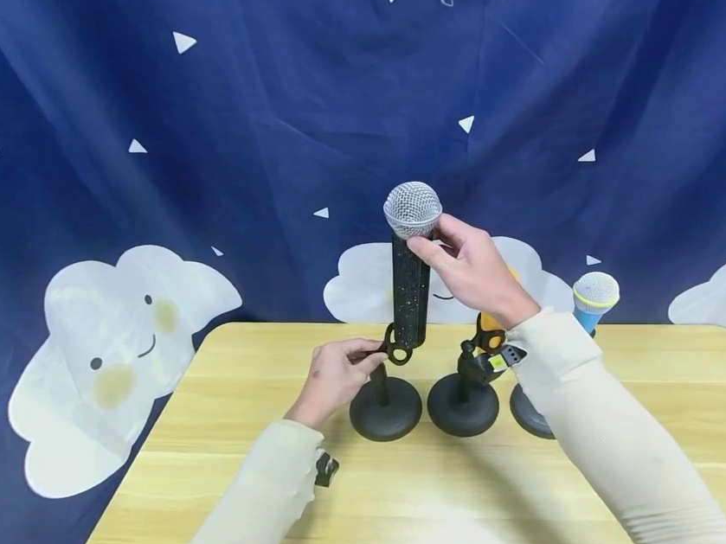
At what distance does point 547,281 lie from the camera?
65.4cm

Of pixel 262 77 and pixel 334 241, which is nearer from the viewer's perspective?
pixel 262 77

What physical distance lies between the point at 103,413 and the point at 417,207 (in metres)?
0.564

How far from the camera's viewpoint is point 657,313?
0.670m

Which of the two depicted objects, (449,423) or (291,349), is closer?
(449,423)

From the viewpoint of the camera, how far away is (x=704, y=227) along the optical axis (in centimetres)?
52.8

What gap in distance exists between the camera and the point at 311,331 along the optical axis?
80.9cm

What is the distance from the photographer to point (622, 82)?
41.4cm

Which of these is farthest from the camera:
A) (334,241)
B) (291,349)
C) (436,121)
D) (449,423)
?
(291,349)

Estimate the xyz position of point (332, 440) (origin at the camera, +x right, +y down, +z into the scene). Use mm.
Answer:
(-44, 282, 627)

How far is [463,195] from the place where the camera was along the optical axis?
0.561 metres

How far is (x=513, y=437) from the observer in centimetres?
57.5

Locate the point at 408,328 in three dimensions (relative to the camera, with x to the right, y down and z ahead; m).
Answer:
(0.053, 0.073, 0.468)

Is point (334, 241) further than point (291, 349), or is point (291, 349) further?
point (291, 349)

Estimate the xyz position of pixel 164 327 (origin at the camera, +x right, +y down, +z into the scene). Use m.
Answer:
(-0.329, 0.105, 0.752)

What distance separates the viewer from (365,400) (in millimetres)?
644

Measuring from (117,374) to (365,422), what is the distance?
36.6 cm

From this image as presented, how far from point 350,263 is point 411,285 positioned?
311 millimetres

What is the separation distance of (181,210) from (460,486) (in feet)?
2.042

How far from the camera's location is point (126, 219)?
2.202ft

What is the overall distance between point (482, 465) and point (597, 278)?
0.337 m

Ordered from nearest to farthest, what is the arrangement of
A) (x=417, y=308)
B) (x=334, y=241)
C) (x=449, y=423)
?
(x=417, y=308) < (x=449, y=423) < (x=334, y=241)

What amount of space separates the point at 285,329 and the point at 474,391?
388 mm
